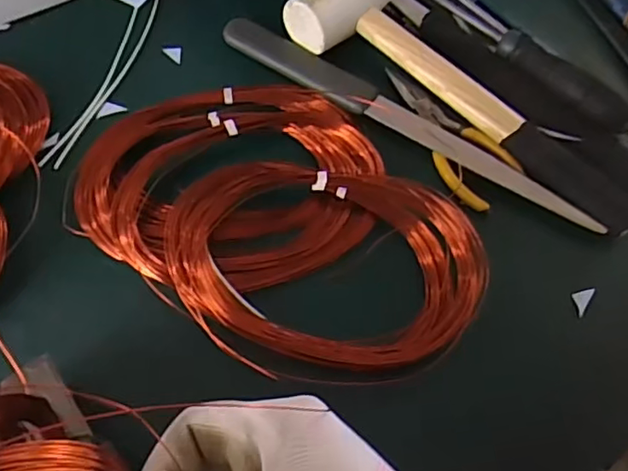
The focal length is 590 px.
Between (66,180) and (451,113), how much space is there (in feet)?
0.827

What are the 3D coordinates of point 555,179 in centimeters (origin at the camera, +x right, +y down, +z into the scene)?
(14.8, -3.4, 36.2)

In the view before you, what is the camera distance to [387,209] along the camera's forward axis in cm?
34.8

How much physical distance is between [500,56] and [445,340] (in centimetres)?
21.1

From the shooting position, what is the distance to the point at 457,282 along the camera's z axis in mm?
328

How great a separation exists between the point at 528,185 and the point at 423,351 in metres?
0.128

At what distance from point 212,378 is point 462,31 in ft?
0.959

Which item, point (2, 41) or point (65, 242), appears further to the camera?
point (2, 41)

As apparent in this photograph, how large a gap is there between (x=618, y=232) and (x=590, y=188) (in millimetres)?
31

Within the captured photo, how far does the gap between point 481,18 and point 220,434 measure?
1.140ft

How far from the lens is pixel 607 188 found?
35.7 cm

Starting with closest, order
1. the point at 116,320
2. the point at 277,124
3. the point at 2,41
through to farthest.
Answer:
the point at 116,320 < the point at 277,124 < the point at 2,41

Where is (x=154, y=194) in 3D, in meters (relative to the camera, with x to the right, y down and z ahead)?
(-0.097, -0.025, 0.359)

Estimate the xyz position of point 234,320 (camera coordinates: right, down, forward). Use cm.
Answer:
(-4.4, 4.6, 32.3)

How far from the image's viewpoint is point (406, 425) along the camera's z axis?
374 millimetres

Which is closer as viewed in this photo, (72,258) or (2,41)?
(72,258)

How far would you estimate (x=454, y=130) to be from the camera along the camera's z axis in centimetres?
38.7

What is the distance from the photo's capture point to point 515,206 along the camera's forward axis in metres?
0.360

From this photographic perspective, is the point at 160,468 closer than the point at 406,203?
Yes

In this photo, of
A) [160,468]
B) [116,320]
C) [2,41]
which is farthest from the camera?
[2,41]

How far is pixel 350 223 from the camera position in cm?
35.6

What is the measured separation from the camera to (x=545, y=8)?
44.7 centimetres

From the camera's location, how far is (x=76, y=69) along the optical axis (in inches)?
16.22
